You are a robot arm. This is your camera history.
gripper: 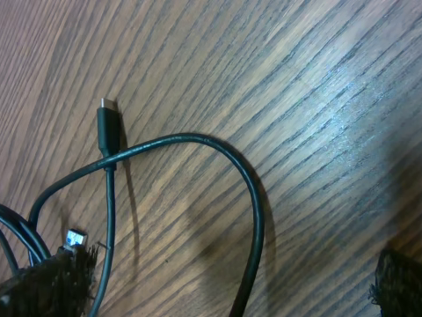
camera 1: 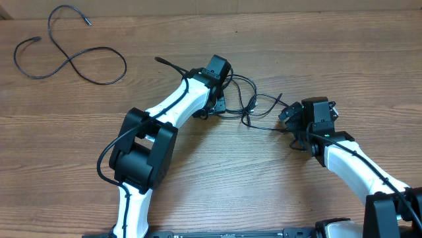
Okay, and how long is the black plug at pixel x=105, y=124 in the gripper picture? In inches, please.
~1.3 inches
